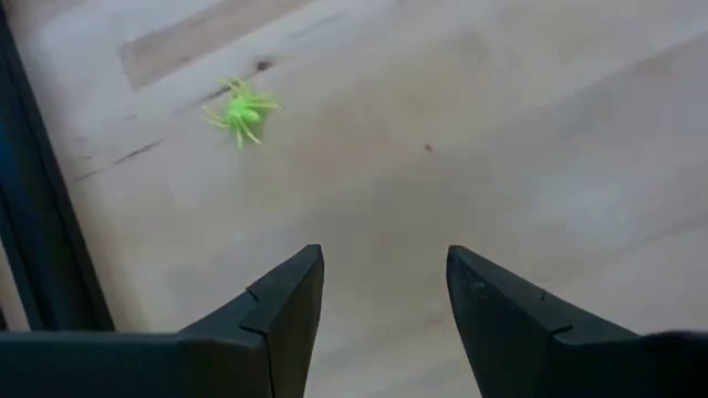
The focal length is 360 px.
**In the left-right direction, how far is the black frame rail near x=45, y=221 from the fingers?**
158 mm left.

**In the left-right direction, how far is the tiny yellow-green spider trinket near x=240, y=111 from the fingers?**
64 mm left.

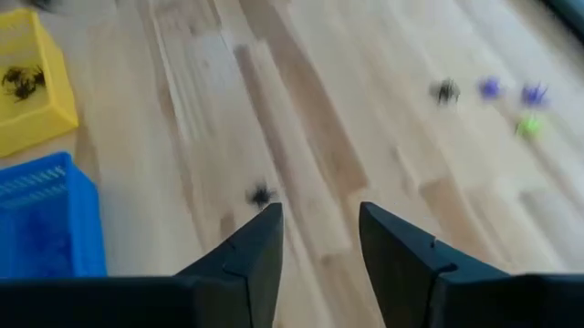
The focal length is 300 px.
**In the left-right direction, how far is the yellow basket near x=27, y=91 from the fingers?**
337 mm left.

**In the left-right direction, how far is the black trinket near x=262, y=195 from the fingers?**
47 mm left.

